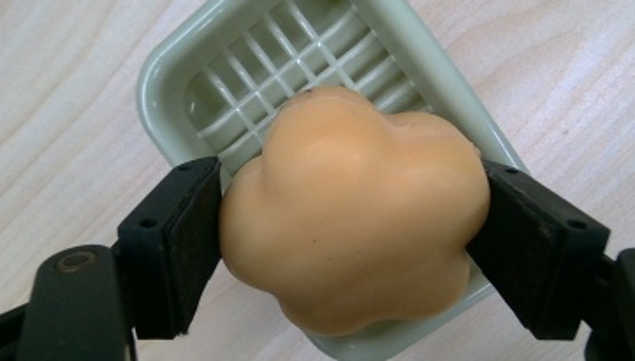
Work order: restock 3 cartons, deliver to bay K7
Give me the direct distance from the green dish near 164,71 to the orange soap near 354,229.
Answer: ~8.0 centimeters.
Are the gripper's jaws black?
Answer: Yes, the gripper's jaws are black.
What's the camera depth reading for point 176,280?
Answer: ~7.1 centimeters.
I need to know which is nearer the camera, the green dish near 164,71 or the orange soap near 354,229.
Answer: The orange soap.
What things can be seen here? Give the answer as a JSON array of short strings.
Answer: ["orange flower-shaped soap", "pale green slatted dish", "black gripper jaws", "light wood-grain surface"]
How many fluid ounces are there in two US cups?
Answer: Two US cups hold 16 US fluid ounces.
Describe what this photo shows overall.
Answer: A black gripper has its two jaws on either side of an orange, flower-shaped object that looks like a bar of soap. Beneath it is a pale green dish with a slatted grid. The dish rests on a light surface with a wood grain pattern.
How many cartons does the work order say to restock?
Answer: 3 cartons
